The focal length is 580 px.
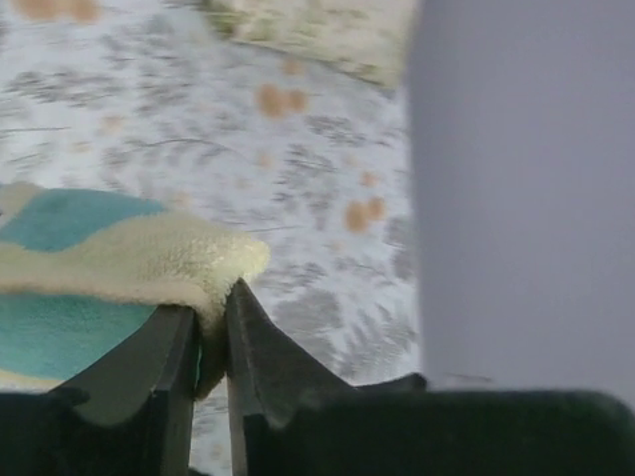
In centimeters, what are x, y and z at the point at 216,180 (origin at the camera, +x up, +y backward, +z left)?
(5.8, -57.6, 10.3)

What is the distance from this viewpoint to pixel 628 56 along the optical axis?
0.700 meters

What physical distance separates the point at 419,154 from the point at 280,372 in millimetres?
811

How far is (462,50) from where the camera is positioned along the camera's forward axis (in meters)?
0.831

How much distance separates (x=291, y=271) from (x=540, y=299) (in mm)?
321

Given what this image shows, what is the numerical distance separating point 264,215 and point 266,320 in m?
0.516

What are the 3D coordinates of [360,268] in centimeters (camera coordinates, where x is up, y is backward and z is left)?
(-3.8, -74.1, -5.1)

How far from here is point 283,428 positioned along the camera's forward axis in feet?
0.143

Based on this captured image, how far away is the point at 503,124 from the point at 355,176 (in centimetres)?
21.3

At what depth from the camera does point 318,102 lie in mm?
693

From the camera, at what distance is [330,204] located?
703 millimetres

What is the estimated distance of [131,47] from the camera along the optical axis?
50.6 centimetres

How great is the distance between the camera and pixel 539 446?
0.116 ft

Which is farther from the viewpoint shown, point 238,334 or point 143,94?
point 143,94

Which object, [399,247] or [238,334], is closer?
[238,334]

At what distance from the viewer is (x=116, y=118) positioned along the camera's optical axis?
0.494 metres

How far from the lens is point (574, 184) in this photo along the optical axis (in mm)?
737

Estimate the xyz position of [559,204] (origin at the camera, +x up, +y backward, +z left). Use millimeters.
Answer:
(42, -747, -287)

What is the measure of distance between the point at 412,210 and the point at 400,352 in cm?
19.5

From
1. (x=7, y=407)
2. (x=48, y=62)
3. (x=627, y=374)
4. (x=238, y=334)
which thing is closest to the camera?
(x=7, y=407)

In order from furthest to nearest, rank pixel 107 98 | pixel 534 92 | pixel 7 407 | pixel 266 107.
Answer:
1. pixel 534 92
2. pixel 266 107
3. pixel 107 98
4. pixel 7 407

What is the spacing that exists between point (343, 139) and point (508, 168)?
0.224 metres

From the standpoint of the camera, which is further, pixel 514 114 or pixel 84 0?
pixel 514 114
